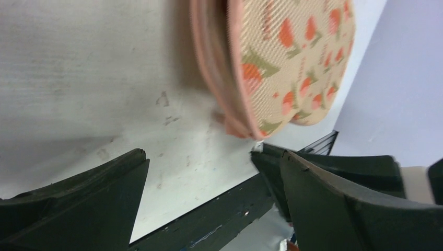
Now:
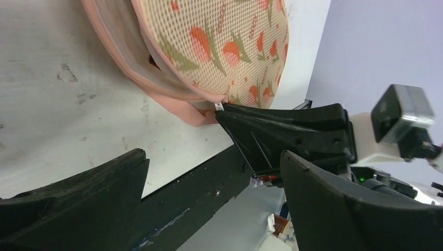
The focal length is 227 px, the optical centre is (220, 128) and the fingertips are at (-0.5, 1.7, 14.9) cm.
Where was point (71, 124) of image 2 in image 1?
[156, 142]
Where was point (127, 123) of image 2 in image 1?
[193, 143]
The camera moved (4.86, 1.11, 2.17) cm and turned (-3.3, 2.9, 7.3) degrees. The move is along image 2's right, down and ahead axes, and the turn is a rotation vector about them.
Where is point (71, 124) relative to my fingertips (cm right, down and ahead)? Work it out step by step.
In image 1: (156, 142)
Lens distortion: small
Corrected for the turn = (156, 142) rotated by (3.3, -2.9, -7.3) degrees = (145, 138)
Parallax in x = 145 - 71 = 74 px
Pixels from centre = 145 - 220 = -75 px
Depth = (focal length * move right - pixels from centre * move ahead) / parallax = (227 * 4.86 - (-75) * 2.17) / 74 = (1103.22 - (-162.75)) / 74 = 1265.97 / 74 = 17.1 cm
Right of the camera = (x - centre x) * depth / focal length = (71 - 220) * 17.1 / 227 = -11.2 cm
Down from the camera = (y - centre y) * depth / focal length = (124 - 128) * 17.1 / 227 = -0.3 cm
From the fingertips = (right, down, depth) - fingertips = (-11.2, -0.3, 17.1) - (-0.5, 1.7, 14.9) = (-10.7, -2.0, 2.2) cm
Between the fingers? no
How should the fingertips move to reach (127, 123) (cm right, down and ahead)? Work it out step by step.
In image 1: (193, 143)
Lens distortion: small
Corrected for the turn = (193, 143) rotated by (3.3, -2.9, -7.3) degrees = (183, 134)
Parallax in x = 183 - 127 = 56 px
Pixels from centre = 183 - 220 = -37 px
Depth = (focal length * move right - pixels from centre * move ahead) / parallax = (227 * 4.86 - (-37) * 2.17) / 56 = (1103.22 - (-80.29)) / 56 = 1183.51 / 56 = 21.1 cm
Right of the camera = (x - centre x) * depth / focal length = (127 - 220) * 21.1 / 227 = -8.6 cm
Down from the camera = (y - centre y) * depth / focal length = (123 - 128) * 21.1 / 227 = -0.5 cm
From the fingertips = (right, down, depth) - fingertips = (-8.6, -0.5, 21.1) - (-0.5, 1.7, 14.9) = (-8.1, -2.2, 6.2) cm
Between the fingers? no
